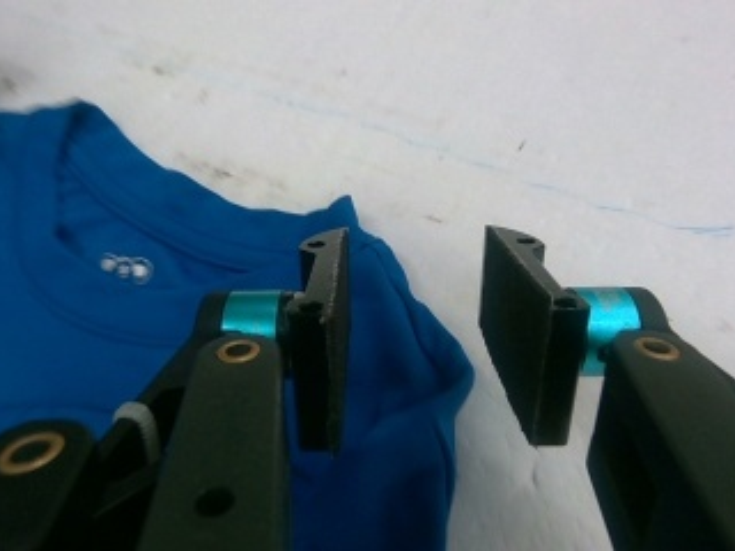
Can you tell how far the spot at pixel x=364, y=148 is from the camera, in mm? 170 millimetres
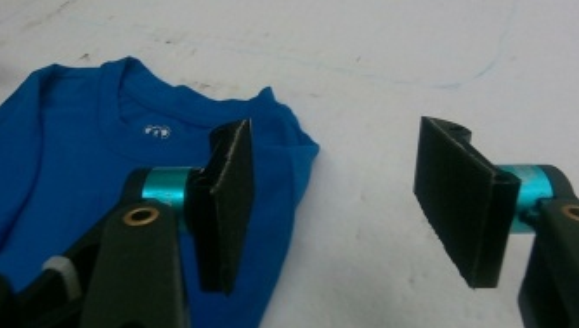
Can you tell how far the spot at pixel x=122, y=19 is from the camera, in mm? 338 millimetres
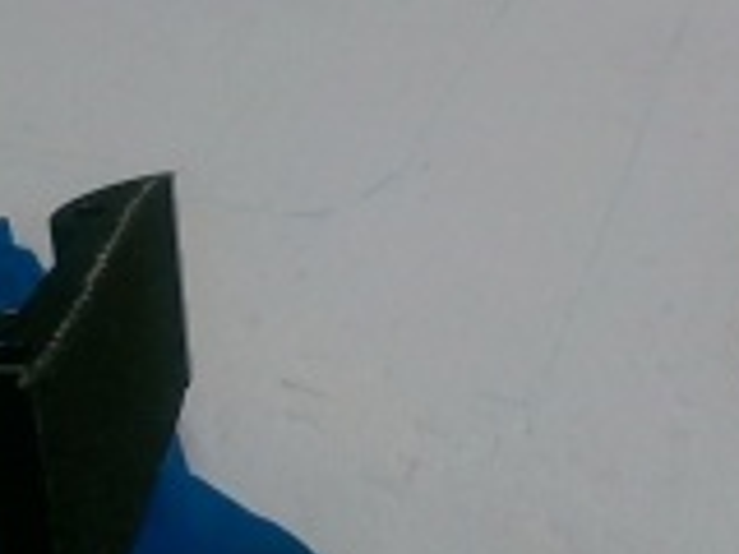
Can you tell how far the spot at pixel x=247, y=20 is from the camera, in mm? 428 millimetres
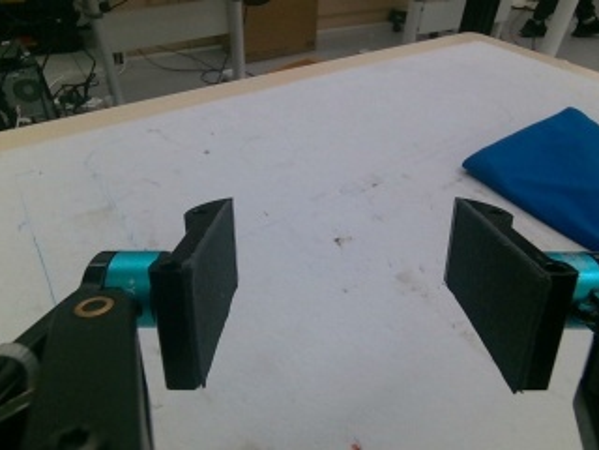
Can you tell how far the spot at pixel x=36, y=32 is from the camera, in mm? 2081 millimetres
